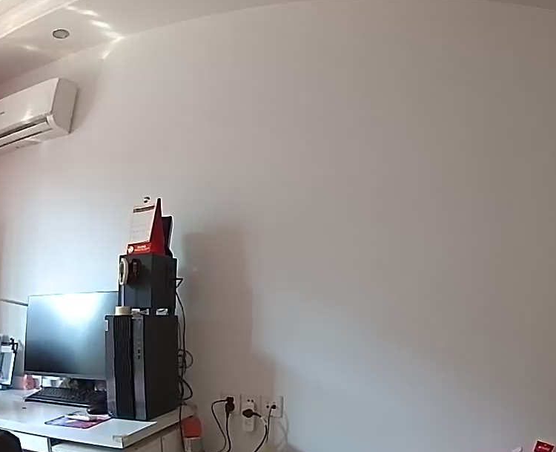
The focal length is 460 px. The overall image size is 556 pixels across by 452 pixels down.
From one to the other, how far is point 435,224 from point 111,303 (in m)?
1.322

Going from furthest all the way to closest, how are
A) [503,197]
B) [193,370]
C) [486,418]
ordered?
[193,370] → [503,197] → [486,418]

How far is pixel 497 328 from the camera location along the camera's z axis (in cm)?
154.0

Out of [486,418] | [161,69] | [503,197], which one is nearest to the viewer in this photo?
[486,418]

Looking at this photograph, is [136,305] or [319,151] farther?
[319,151]

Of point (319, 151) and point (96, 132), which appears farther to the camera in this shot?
point (96, 132)

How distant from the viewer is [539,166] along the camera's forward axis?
5.401ft

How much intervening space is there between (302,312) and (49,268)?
131.1 cm

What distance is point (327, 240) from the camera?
1774 millimetres

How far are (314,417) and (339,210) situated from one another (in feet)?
2.657

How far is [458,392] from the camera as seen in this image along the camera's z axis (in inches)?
59.73

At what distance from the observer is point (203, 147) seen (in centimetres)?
201.0

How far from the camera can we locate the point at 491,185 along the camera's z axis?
5.497 feet

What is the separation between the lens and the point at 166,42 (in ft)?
7.309

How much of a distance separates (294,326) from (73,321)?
3.132 feet

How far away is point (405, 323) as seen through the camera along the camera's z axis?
1627 millimetres

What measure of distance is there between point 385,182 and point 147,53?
142.8 centimetres

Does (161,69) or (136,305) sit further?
(161,69)

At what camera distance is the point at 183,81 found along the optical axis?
7.000ft

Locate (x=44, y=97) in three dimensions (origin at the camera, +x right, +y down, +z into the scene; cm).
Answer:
(-122.6, -75.0, 214.9)

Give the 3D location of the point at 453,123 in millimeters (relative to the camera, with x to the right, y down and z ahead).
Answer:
(695, -454, 1771)

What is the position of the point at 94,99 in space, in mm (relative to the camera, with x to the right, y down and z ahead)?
(-980, -728, 2271)

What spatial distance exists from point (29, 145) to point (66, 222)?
2.072ft
